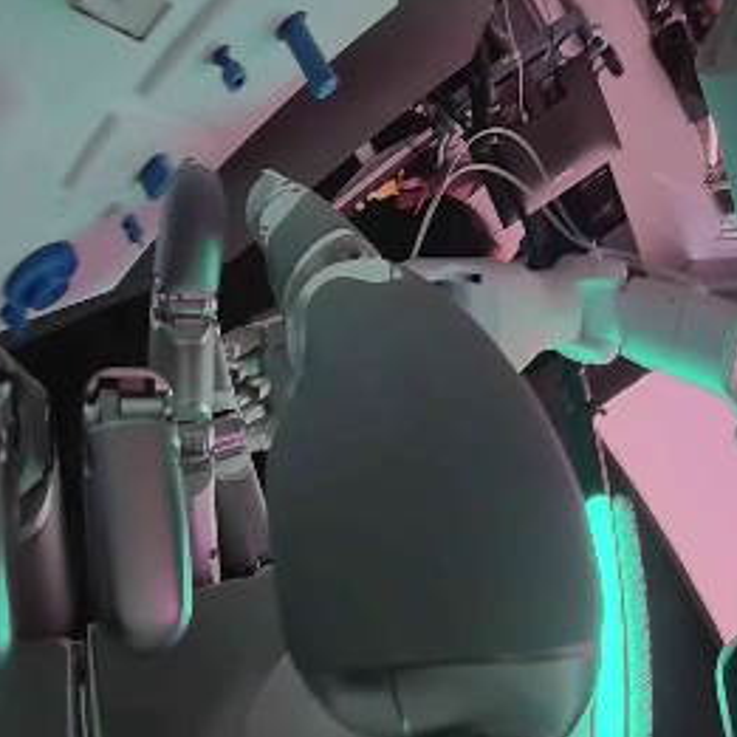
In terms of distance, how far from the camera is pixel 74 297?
30.5 centimetres

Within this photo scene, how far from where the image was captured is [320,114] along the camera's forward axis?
392 millimetres

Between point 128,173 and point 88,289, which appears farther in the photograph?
point 88,289

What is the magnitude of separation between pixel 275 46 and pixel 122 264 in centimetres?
25.1

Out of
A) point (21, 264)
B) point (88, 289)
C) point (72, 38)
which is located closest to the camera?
point (72, 38)

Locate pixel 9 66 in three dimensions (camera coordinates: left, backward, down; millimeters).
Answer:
(126, -80, -92)

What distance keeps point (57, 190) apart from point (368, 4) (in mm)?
241

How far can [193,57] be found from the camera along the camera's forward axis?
0.508ft

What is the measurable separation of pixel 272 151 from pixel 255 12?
23.9 cm

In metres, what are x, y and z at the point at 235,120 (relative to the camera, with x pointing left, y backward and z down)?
(0.095, -0.252, -0.152)

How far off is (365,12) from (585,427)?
67.7cm

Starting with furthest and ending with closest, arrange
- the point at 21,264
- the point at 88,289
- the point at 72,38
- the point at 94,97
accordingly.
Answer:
the point at 88,289, the point at 21,264, the point at 94,97, the point at 72,38

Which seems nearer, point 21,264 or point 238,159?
point 21,264

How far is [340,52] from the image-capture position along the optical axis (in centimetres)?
28.5

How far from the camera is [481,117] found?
0.75 meters

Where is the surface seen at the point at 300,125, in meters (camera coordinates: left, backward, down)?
(0.067, -0.379, -0.213)

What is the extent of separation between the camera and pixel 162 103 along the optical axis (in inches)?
6.69

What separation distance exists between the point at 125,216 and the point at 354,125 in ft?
1.24

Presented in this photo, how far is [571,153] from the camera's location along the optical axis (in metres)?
1.28

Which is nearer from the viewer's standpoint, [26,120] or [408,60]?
[26,120]

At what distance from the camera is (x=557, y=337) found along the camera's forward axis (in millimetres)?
430

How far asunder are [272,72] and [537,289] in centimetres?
32.4

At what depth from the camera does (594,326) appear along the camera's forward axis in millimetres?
449
